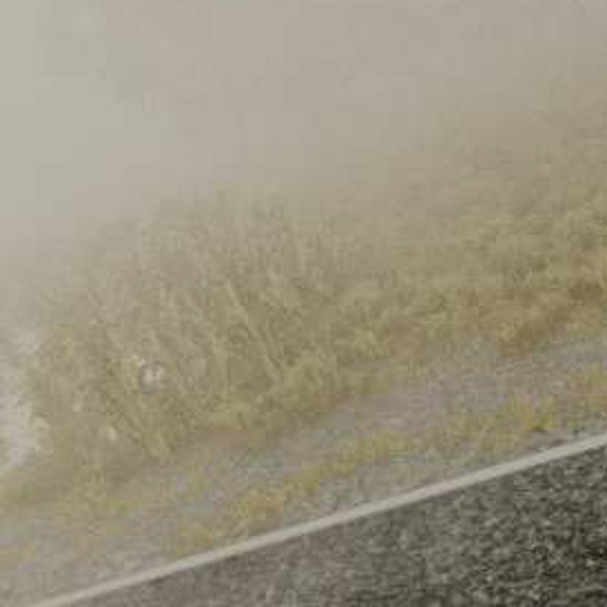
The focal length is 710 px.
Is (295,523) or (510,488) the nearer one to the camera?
(510,488)

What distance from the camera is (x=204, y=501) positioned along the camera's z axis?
7.27 metres

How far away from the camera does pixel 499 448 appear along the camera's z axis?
19.4 feet

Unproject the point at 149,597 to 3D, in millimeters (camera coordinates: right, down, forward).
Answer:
(-1246, 2413, 5844)

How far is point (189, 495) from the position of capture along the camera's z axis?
7.30m

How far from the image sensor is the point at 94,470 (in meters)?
8.50

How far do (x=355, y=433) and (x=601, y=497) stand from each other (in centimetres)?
300

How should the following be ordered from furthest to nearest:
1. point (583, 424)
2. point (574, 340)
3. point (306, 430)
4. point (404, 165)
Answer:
point (404, 165), point (306, 430), point (574, 340), point (583, 424)

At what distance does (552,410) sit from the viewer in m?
5.98

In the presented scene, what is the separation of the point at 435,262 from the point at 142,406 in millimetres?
4658

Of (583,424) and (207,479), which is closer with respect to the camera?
(583,424)

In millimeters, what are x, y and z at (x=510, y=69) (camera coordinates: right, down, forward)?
(8429, -9407, 28401)

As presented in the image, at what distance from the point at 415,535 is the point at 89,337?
22.4ft

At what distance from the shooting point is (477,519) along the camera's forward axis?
501 centimetres

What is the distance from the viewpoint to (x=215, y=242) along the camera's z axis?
14.8 m

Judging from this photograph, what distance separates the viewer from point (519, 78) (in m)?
23.4

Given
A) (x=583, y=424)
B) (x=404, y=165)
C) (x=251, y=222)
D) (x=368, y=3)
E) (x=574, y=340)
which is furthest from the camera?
(x=368, y=3)

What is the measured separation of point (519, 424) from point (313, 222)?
37.2ft

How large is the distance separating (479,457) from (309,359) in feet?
8.34

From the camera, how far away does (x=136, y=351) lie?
13.0 m

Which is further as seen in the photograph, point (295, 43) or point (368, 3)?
point (295, 43)

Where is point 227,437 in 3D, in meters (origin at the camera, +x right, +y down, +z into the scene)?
(-0.88, 1.60, 8.44)

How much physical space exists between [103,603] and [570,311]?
5554mm
